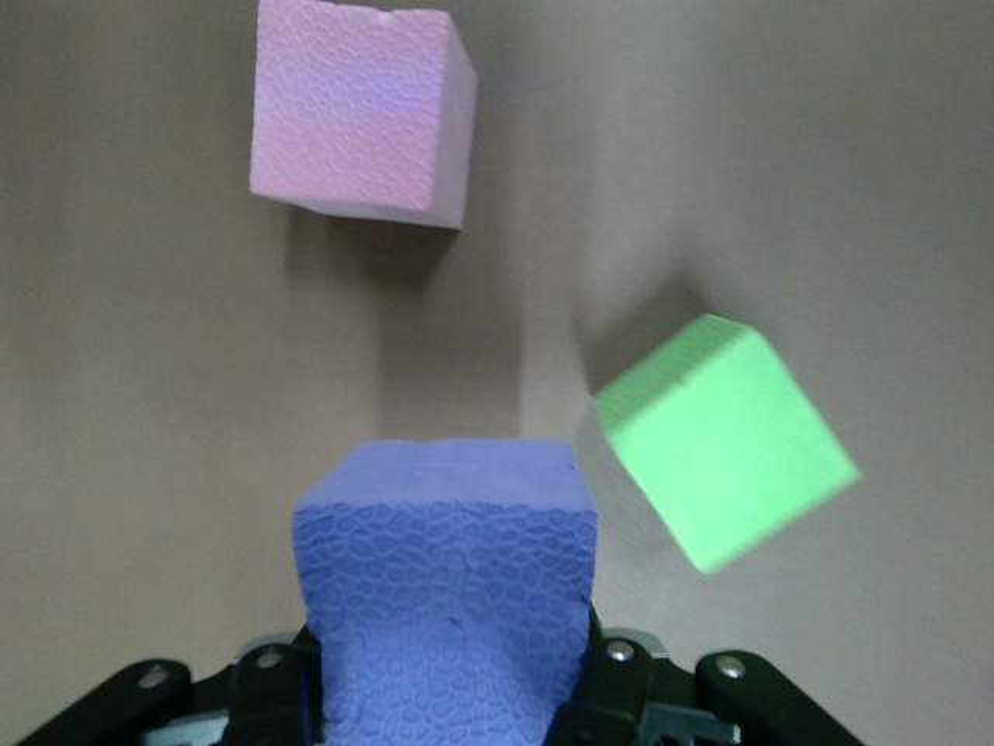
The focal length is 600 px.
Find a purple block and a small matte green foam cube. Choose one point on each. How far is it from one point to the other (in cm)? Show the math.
Purple block: at (446, 550), depth ≈ 11.2 cm
Small matte green foam cube: at (712, 426), depth ≈ 19.2 cm
Difference in the image plane ≈ 7.9 cm
Depth difference = 19.2 − 11.2 = 8.0 cm
Distance = √(difference in the image plane² + depth difference²) = √(7.9² + 8.0²) = 11.2 cm
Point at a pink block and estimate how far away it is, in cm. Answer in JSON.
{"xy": [364, 89], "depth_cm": 18.5}
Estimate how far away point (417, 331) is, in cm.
25.7
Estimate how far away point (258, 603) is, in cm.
28.4
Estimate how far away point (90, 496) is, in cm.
28.2
